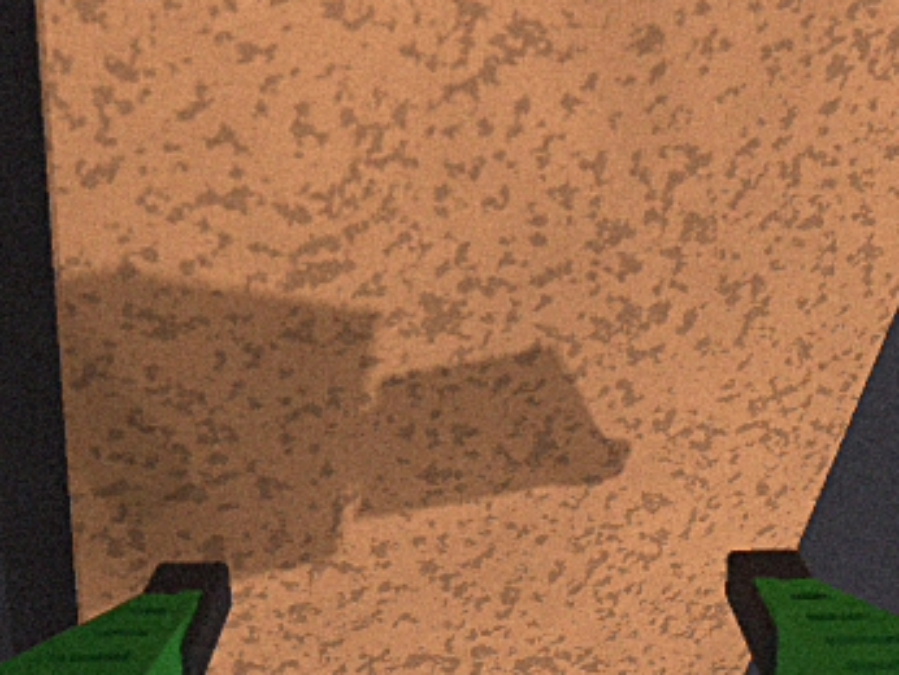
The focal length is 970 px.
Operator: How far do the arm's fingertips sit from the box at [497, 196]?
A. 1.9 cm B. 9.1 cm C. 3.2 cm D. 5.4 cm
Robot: D
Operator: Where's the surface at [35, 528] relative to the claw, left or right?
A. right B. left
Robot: B
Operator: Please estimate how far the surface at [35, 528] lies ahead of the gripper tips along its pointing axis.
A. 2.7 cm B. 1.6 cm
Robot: A
